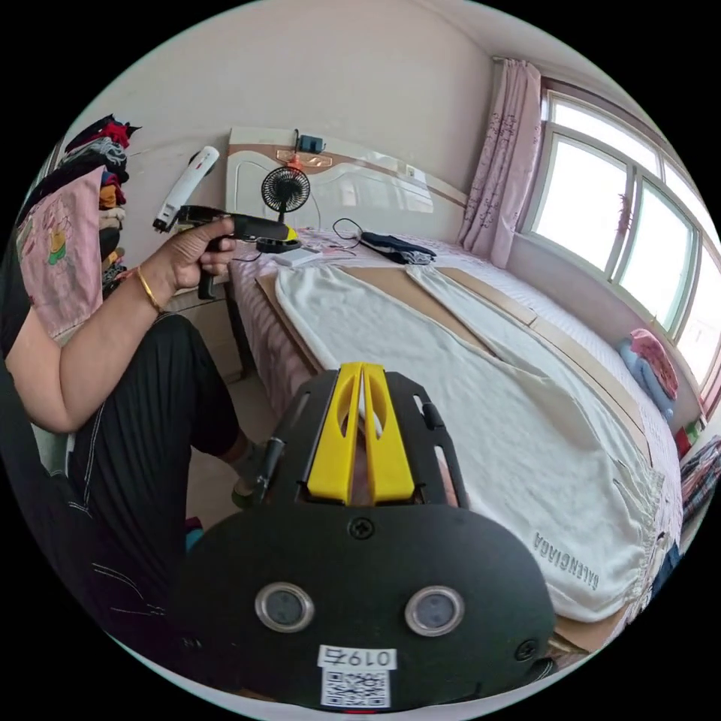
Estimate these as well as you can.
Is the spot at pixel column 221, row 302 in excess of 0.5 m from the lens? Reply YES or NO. YES
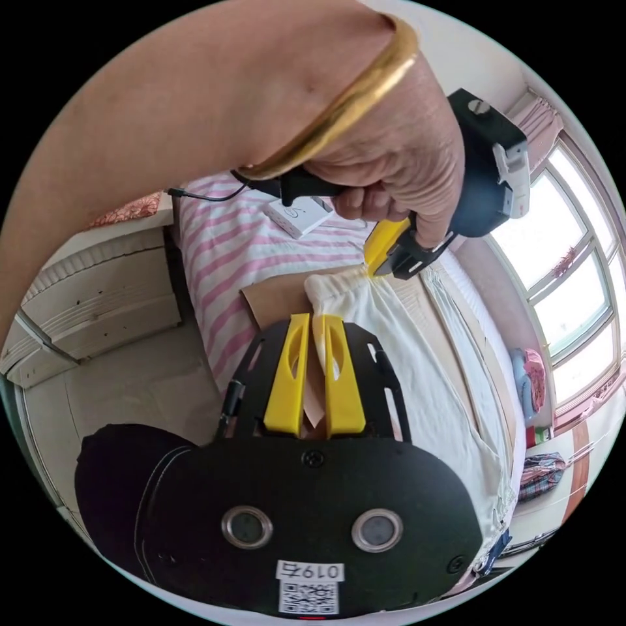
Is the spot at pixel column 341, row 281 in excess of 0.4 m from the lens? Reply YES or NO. NO
